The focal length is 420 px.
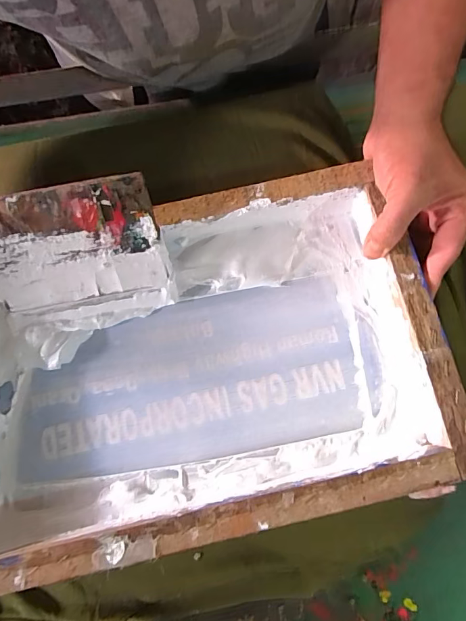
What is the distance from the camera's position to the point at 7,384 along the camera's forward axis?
381mm

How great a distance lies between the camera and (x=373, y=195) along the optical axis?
36.1 centimetres

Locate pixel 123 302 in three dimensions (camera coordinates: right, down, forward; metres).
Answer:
(-0.098, -0.007, 0.382)

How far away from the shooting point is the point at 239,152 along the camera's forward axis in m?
0.424

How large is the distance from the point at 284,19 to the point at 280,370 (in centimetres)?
31.0

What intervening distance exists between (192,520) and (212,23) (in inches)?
15.19

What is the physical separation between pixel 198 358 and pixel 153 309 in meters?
0.061

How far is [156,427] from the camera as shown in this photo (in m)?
0.363

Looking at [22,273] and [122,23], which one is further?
[22,273]

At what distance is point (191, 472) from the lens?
0.354 metres

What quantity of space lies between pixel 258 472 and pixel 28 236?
0.883 ft

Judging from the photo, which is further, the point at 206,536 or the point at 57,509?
the point at 57,509

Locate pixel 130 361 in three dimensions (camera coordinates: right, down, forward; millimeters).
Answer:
(-90, 46, 379)

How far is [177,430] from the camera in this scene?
1.187 ft

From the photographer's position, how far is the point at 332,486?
12.00 inches

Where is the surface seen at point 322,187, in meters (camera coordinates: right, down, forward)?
(0.081, -0.109, 0.365)

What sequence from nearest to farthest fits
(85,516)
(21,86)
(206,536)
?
(206,536), (85,516), (21,86)

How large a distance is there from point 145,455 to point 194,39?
1.155 feet

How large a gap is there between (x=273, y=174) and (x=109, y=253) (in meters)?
0.181

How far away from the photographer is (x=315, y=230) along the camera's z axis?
15.61 inches

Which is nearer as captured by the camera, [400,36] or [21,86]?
[400,36]

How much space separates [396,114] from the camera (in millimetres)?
326

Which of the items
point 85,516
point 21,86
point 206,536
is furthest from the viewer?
point 21,86
